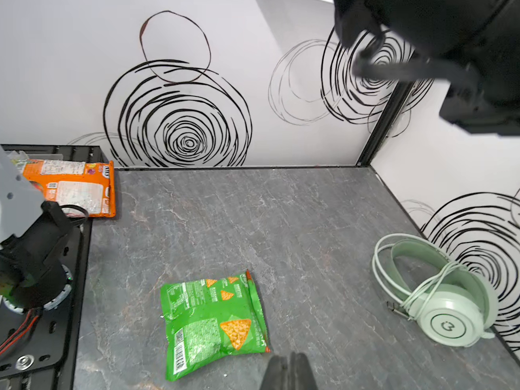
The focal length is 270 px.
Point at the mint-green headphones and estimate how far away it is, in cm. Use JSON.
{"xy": [451, 305], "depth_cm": 42.8}
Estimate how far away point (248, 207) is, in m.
0.58
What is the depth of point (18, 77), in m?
0.45
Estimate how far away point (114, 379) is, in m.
0.33
